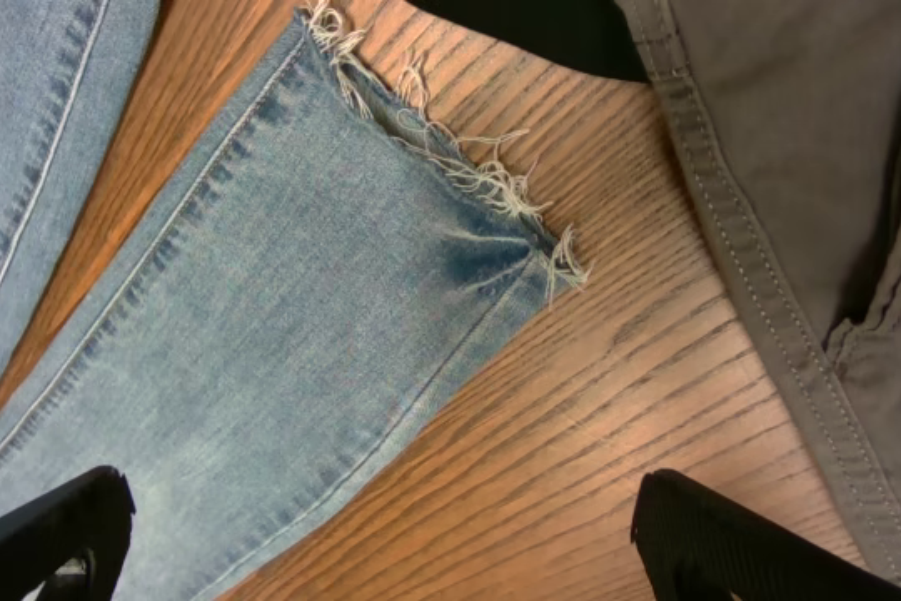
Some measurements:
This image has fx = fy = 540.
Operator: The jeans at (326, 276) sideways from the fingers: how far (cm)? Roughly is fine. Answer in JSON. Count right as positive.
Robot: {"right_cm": -2}
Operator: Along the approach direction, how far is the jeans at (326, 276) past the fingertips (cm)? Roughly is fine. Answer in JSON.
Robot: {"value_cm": 13}
